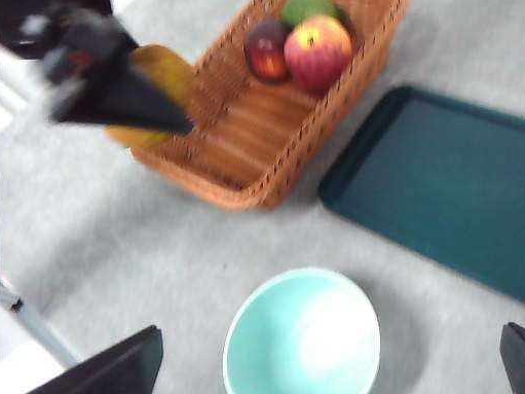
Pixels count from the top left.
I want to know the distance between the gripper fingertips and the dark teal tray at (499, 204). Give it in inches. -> 12.2
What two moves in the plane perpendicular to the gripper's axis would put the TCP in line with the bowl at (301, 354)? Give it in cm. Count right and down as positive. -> [-2.6, 16.8]
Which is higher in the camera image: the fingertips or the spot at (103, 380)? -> the fingertips
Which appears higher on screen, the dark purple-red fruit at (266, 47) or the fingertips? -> the dark purple-red fruit at (266, 47)
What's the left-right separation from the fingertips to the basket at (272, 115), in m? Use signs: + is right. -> -0.066
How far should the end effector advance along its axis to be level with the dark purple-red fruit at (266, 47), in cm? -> 42.7
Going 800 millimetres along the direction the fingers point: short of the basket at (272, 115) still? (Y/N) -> N
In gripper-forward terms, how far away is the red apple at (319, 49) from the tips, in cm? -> 37.9
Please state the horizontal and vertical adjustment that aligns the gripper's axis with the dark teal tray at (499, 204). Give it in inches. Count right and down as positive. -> [5.6, 2.1]
